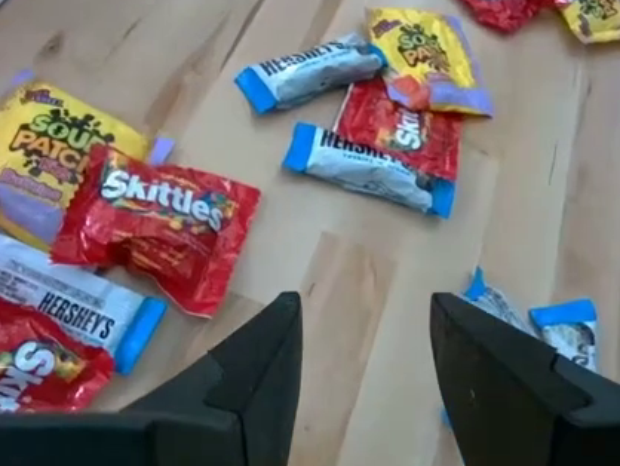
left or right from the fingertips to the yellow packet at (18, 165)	left
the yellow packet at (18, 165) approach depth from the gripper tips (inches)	4
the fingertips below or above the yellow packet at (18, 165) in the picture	below
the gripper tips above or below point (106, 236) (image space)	below
